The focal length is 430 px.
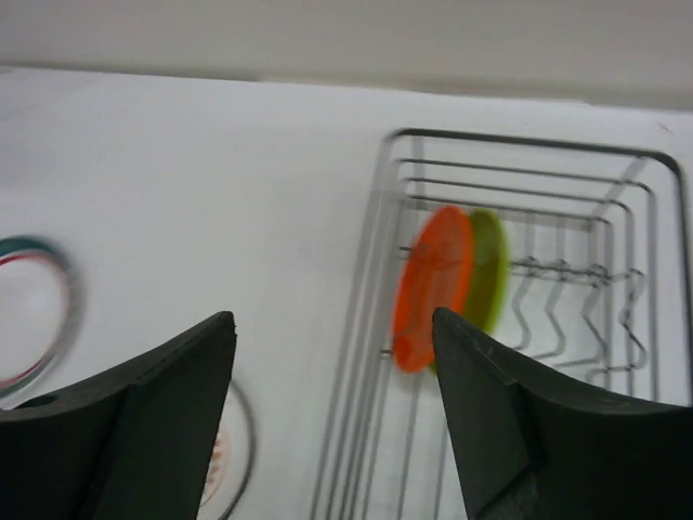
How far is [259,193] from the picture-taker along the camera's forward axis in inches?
20.45

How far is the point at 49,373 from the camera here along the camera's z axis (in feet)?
1.55

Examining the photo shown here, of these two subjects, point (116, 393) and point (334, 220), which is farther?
point (334, 220)

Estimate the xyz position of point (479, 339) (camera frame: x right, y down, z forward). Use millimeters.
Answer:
(34, 20, 110)

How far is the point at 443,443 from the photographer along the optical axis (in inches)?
15.70

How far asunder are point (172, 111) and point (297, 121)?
0.590 ft

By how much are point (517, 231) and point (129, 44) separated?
55.7 cm

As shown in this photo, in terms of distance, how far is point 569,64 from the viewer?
476mm

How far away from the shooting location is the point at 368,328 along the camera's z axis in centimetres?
44.5

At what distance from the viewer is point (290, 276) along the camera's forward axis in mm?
476

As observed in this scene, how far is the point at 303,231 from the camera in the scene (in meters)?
0.49

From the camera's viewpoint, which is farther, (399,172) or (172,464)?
(399,172)

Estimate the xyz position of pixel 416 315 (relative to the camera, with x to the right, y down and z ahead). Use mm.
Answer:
(58, 45, 369)

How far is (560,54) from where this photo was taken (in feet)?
1.53

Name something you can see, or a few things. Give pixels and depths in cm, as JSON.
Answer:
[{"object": "orange plate", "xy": [431, 290], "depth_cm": 35.3}, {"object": "lime plate", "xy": [492, 265], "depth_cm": 30.8}]

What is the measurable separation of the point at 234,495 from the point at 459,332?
0.37m

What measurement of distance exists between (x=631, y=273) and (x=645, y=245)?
0.04 meters

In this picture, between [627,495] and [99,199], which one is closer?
[627,495]
